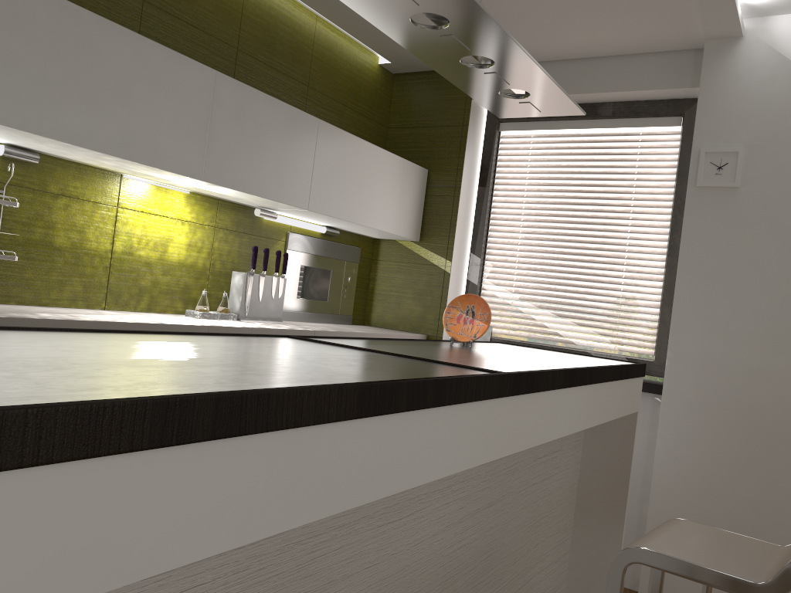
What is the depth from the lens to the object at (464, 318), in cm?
248.0
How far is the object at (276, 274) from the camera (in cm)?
331.7
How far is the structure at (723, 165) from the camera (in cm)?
316.0
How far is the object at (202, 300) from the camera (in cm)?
298.9
